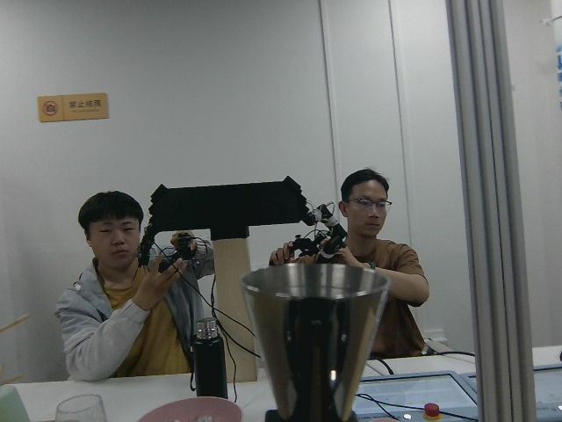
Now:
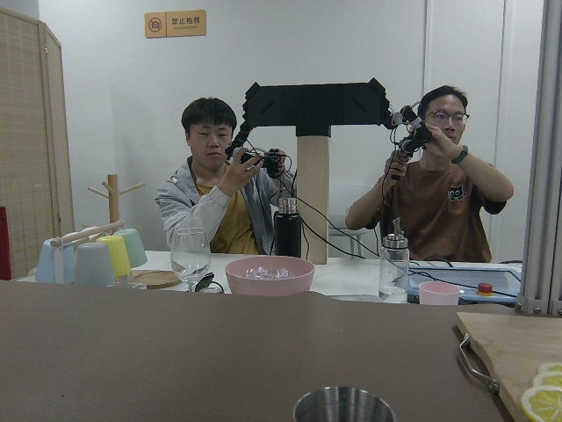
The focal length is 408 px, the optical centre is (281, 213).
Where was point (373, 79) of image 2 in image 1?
[287, 177]
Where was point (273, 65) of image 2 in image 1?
[184, 145]
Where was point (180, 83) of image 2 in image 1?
[82, 168]
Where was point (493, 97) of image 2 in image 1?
[399, 167]
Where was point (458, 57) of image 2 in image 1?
[364, 132]
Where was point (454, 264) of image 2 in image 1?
[392, 365]
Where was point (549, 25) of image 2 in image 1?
[471, 160]
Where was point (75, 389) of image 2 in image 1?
out of view
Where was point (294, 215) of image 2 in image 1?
[215, 340]
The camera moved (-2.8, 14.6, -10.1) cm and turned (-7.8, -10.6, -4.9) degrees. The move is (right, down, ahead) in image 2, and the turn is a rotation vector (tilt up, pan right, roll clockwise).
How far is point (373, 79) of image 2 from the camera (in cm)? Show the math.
Match in image 1: (287, 177)
Lens distortion: small
Without the rotation = (287, 177) rotated by (7.8, 10.6, 4.9) degrees = (370, 123)
Parallax in y = 123 - 79 = 44 px
Pixels from centre = 123 - 213 = -90 px
Depth = (focal length * move down - pixels from centre * move ahead) / parallax = (408 * 14.6 - (-90) * (-10.1)) / 44 = (5956.8 - 909) / 44 = 5047.8 / 44 = 114.7 cm
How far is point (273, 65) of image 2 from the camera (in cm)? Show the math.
Match in image 1: (184, 145)
Lens distortion: small
Without the rotation = (184, 145) rotated by (7.8, 10.6, 4.9) degrees = (268, 84)
Parallax in y = 84 - 65 = 19 px
Pixels from centre = 84 - 213 = -129 px
Depth = (focal length * move down - pixels from centre * move ahead) / parallax = (408 * 14.6 - (-129) * (-10.1)) / 19 = (5956.8 - 1302.9) / 19 = 4653.9 / 19 = 244.9 cm
